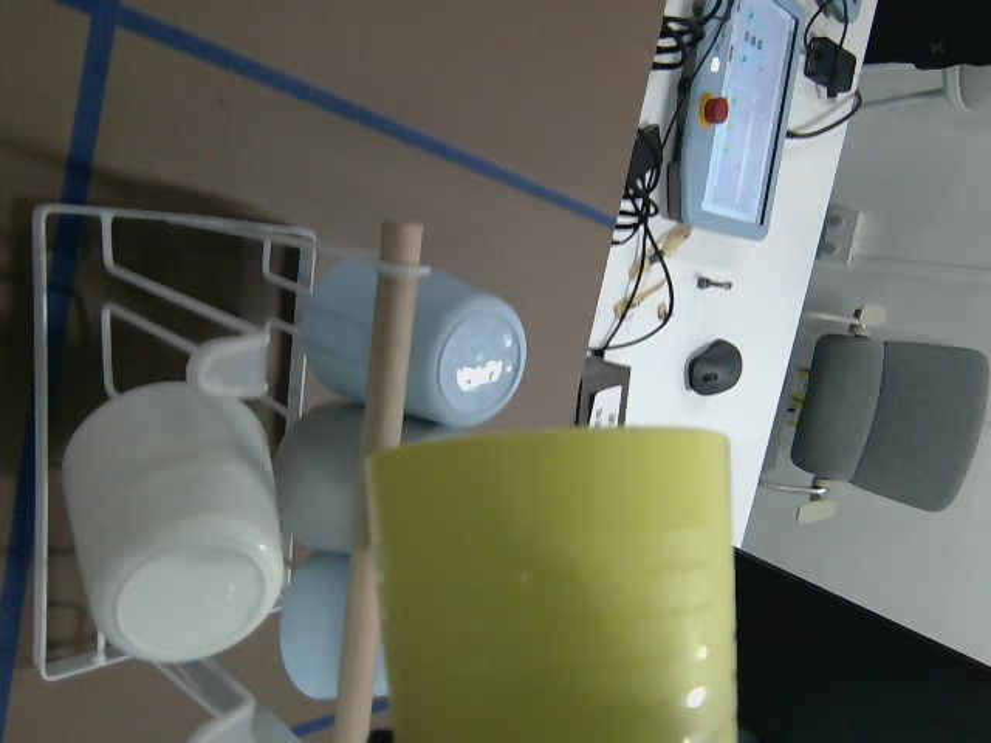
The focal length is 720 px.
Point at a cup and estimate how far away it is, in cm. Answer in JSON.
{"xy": [555, 564], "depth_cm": 8.7}
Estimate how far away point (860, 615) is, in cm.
53.6
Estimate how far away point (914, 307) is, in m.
2.174
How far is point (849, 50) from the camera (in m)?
1.076
